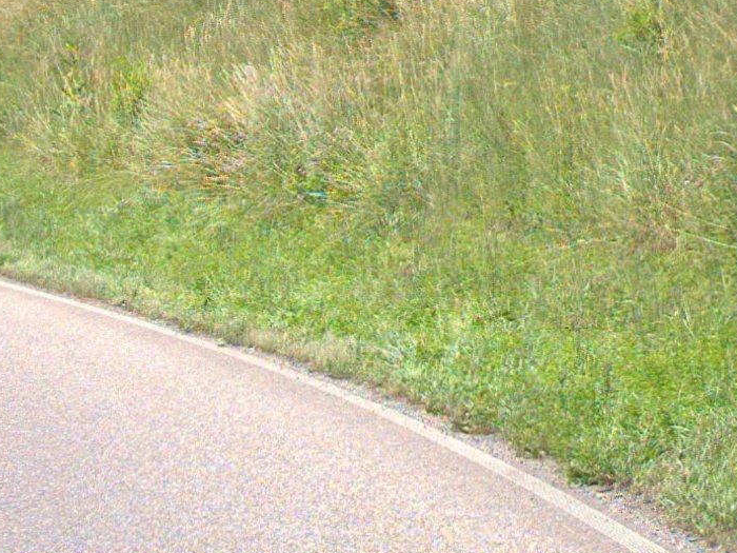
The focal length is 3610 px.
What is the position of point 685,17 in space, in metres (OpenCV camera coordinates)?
(2.42, -1.96, 27.49)

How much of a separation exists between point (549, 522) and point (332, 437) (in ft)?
11.5

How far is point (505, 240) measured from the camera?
2627 cm

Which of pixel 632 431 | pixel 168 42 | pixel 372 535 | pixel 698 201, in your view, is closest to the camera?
pixel 372 535

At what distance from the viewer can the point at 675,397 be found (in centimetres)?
1645

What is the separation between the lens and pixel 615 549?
487 inches

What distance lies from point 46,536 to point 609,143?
13.8 meters

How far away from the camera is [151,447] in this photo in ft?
52.2

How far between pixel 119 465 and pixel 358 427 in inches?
89.7

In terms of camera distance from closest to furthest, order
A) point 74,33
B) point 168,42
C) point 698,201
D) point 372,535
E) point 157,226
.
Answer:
point 372,535
point 698,201
point 157,226
point 168,42
point 74,33

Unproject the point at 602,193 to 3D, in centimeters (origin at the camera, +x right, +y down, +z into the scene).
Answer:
(163, -58, 2522)

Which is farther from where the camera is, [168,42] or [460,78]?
[168,42]

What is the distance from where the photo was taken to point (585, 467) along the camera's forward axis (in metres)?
15.1

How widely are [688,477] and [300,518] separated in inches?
65.6

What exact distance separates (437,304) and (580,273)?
965 mm

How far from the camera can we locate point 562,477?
1478 centimetres

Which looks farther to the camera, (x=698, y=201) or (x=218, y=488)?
(x=698, y=201)

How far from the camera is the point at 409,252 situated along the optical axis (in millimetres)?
27871

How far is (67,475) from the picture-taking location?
14.5 meters

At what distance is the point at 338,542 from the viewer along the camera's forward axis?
40.4ft

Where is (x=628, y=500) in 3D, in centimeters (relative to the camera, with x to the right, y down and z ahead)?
(100, 86, 1390)

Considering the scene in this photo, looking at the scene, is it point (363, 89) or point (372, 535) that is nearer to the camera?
point (372, 535)

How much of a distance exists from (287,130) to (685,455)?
20053 mm
